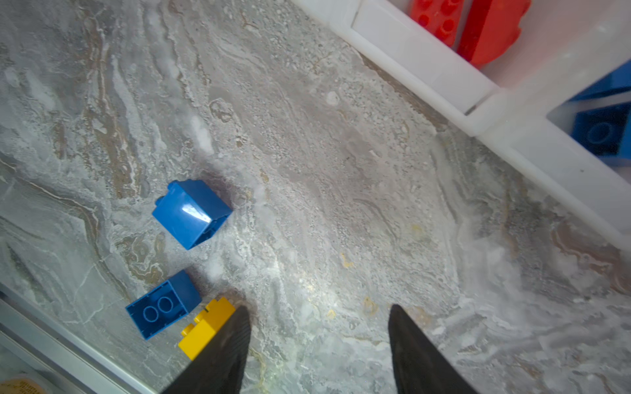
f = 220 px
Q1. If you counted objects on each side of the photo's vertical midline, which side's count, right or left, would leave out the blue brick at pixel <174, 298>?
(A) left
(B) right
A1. B

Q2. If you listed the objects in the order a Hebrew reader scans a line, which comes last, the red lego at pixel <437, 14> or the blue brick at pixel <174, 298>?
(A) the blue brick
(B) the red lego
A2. A

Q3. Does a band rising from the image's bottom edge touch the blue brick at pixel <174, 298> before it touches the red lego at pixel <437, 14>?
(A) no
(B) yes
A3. B

